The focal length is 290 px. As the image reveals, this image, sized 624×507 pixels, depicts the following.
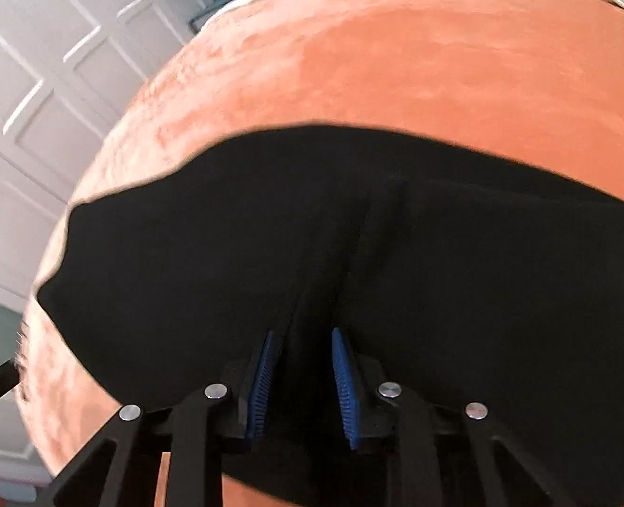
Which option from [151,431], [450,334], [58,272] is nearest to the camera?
[151,431]

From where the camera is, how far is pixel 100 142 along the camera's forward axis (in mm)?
932

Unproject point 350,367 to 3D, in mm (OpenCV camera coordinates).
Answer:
(13, 37, 88)

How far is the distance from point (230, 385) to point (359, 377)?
0.040 m

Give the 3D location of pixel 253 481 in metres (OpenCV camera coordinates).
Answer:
(-0.028, 0.111, 0.106)

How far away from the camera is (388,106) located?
21.8 cm

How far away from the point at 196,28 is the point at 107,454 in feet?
6.510

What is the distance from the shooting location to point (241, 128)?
27.9 cm

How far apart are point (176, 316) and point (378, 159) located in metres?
0.157

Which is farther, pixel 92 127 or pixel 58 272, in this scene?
pixel 92 127

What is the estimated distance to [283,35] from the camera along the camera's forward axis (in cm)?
38.6

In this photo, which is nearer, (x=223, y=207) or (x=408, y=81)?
(x=223, y=207)

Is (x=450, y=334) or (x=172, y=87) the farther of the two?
(x=172, y=87)

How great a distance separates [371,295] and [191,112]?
14.60 inches

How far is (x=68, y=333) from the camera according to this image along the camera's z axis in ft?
0.669

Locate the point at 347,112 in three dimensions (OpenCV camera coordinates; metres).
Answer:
(0.031, -0.123, 0.231)

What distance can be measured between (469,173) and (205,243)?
0.550 feet

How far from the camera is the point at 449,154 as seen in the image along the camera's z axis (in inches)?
5.88

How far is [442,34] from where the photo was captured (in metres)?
0.250

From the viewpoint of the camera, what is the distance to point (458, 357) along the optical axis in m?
0.107

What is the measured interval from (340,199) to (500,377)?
0.122 m

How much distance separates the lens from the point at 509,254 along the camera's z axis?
0.116 metres

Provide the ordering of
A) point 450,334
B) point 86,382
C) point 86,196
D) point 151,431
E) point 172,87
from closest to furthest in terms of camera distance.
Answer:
point 151,431
point 450,334
point 86,382
point 86,196
point 172,87
